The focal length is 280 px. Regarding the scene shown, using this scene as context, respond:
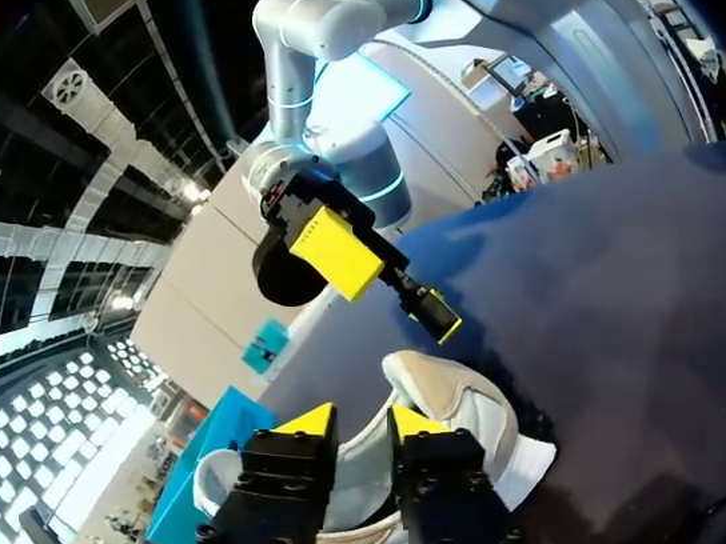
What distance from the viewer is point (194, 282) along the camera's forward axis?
2.03m

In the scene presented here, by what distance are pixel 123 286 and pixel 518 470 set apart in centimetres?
760.9

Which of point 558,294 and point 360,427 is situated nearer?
point 558,294

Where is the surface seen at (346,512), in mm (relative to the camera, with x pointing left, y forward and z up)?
(12, 141, -164)

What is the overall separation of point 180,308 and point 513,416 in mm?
2524

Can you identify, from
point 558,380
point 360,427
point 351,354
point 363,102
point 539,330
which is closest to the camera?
point 558,380

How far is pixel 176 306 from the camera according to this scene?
79.89 inches

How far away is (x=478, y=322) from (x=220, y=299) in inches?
86.60

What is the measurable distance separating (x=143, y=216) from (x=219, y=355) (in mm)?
4789

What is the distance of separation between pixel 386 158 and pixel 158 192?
20.944 feet

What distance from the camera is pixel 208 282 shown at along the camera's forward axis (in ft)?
6.72

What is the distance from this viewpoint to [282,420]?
21.83 inches

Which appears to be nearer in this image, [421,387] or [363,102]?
[421,387]

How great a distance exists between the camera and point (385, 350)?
0.43 metres

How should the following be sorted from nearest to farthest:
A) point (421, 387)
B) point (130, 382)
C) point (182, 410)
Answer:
point (421, 387)
point (182, 410)
point (130, 382)

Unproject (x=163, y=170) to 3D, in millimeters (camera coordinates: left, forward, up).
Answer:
(3895, 4284, 2115)

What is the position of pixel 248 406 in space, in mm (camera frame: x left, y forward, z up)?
(268, 566, -308)

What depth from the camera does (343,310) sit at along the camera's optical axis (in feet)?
2.72

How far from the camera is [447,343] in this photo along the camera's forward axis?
316 millimetres

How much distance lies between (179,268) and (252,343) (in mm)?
1098

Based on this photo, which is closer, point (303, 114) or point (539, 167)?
point (303, 114)

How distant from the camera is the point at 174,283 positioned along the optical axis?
2.01 meters

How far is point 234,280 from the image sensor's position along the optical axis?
2076 mm
